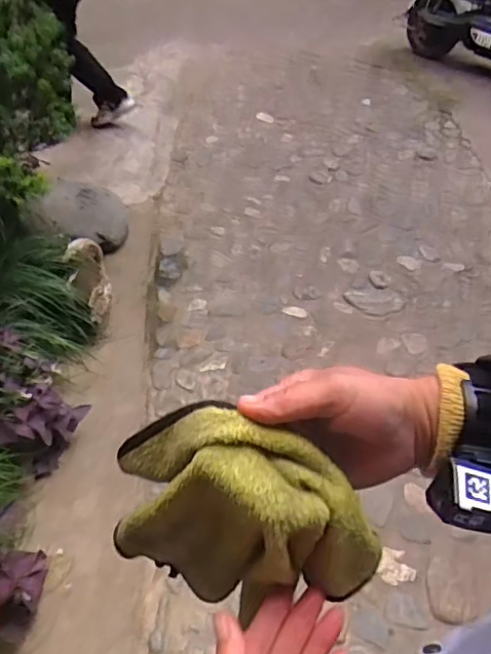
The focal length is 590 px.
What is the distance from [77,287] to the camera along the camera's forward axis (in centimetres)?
183.2

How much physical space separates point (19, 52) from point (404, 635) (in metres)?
1.744

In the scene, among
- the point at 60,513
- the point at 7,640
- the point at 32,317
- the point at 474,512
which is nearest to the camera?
the point at 474,512

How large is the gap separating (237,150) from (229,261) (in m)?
0.792

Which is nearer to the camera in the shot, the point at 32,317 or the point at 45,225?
the point at 32,317

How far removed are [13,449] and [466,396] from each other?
126.2 centimetres

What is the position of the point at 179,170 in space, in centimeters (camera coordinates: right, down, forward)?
(-29.7, -69.9, 259.5)

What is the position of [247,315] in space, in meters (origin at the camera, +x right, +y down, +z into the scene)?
(0.005, -0.039, 1.982)

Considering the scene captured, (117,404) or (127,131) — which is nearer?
(117,404)

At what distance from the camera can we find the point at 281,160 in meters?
2.687

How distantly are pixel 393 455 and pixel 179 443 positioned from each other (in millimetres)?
132

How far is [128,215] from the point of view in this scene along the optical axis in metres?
2.284

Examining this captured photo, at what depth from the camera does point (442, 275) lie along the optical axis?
2.181m

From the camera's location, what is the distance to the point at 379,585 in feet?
4.455

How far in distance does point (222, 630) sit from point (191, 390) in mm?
1371

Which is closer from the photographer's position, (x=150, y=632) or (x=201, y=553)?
(x=201, y=553)

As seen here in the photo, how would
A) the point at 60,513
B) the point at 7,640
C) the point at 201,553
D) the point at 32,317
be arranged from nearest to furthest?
the point at 201,553
the point at 7,640
the point at 60,513
the point at 32,317

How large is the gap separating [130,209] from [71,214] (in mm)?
275

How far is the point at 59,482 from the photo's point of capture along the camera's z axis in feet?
5.086

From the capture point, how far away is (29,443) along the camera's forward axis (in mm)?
1417

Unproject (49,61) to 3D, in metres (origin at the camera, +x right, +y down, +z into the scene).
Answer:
(-0.588, -0.799, 1.727)

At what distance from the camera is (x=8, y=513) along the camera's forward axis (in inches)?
51.85

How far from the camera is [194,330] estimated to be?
1.929 meters
